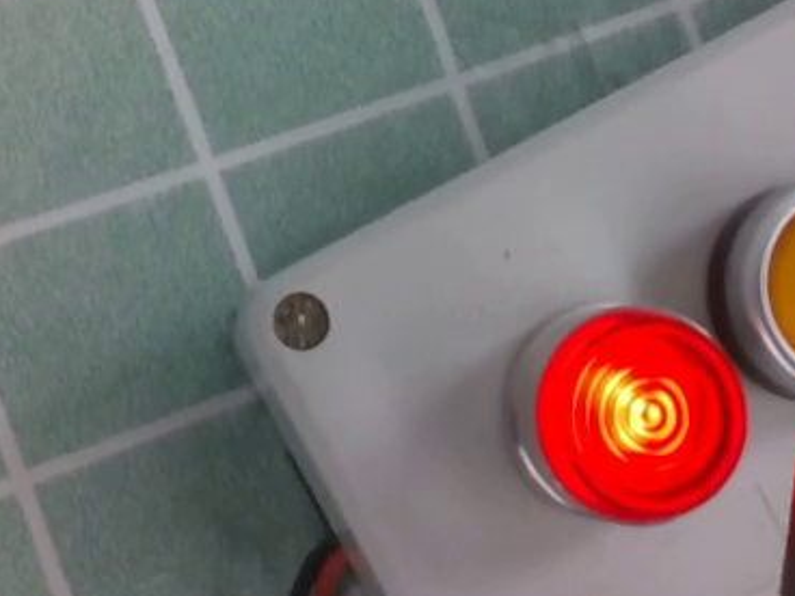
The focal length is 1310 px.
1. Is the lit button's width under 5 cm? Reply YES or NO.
YES
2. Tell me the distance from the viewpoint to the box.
Roughly 16.4 cm.
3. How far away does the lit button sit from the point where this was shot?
The lit button sits about 15.0 cm away.
